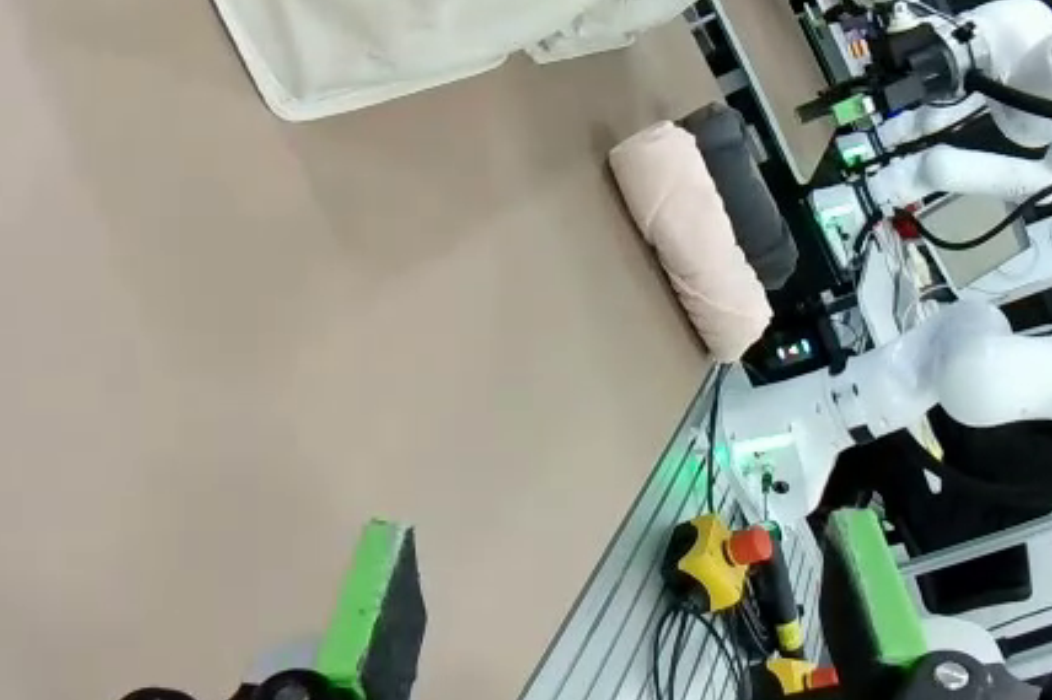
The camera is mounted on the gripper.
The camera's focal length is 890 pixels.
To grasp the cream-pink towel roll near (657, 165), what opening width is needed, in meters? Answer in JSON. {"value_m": 0.069}
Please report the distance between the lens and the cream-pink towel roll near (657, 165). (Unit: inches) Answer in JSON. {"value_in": 29.3}
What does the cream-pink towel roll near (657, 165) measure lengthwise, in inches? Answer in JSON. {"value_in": 8.5}
